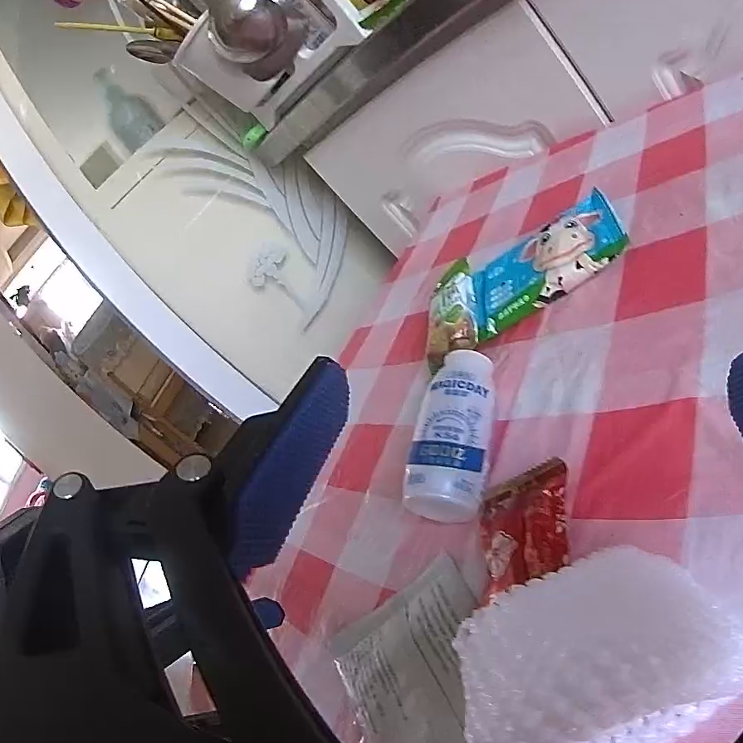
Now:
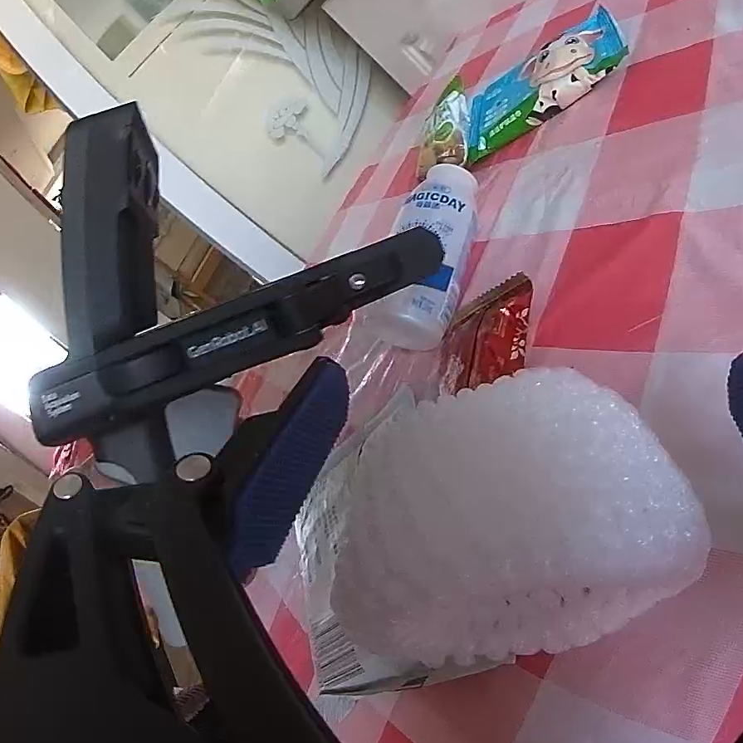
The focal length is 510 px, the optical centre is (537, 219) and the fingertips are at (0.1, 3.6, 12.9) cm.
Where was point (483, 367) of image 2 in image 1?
[537, 543]
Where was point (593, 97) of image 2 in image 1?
[597, 282]
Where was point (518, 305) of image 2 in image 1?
[556, 485]
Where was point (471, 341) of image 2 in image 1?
[518, 520]
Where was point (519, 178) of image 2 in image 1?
[532, 360]
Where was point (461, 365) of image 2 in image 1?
[513, 541]
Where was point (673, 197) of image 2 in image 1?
[688, 383]
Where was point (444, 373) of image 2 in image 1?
[490, 546]
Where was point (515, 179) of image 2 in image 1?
[528, 361]
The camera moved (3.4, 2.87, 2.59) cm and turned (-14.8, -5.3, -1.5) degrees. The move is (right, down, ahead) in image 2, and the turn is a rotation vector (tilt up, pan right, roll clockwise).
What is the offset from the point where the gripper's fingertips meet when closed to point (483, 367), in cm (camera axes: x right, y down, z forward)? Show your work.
Same point in image 1: (537, 543)
Lens distortion: noticeable, but triangulation still works here
With the camera's turn undone = (537, 543) rotated by (14.8, 5.3, 1.5) degrees = (576, 382)
Parallax in x = 576 - 483 = 93 px
Pixels from centre = 576 - 537 = 39 px
Depth = (focal length * move right - pixels from centre * move ahead) / parallax = (510 * 3.4 - 39 * 2.59) / 93 = (1734 - 101.01) / 93 = 1632.99 / 93 = 17.6 cm
Right of the camera = (x - centre x) * depth / focal length = (483 - 537) * 17.6 / 510 = -1.9 cm
Down from the camera = (y - centre y) * depth / focal length = (367 - 219) * 17.6 / 510 = 5.1 cm
Offset = (right, down, depth) - fingertips = (-1.9, 5.1, 17.6) - (0.1, 3.6, 12.9) = (-2.0, 1.5, 4.7) cm
Would closing now pinch that exact spot? no
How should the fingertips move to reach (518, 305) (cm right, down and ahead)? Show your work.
Same point in image 1: (556, 485)
Lens distortion: noticeable, but triangulation still works here
With the camera's turn undone = (556, 485) rotated by (14.8, 5.3, 1.5) degrees = (595, 336)
Parallax in x = 595 - 518 = 77 px
Pixels from centre = 595 - 537 = 58 px
Depth = (focal length * move right - pixels from centre * move ahead) / parallax = (510 * 3.4 - 58 * 2.59) / 77 = (1734 - 150.22) / 77 = 1583.78 / 77 = 20.6 cm
Right of the camera = (x - centre x) * depth / focal length = (518 - 537) * 20.6 / 510 = -0.8 cm
Down from the camera = (y - centre y) * depth / focal length = (305 - 219) * 20.6 / 510 = 3.5 cm
Offset = (right, down, depth) - fingertips = (-0.8, 3.5, 20.6) - (0.1, 3.6, 12.9) = (-0.9, -0.1, 7.7) cm
Would closing now pinch that exact spot? no
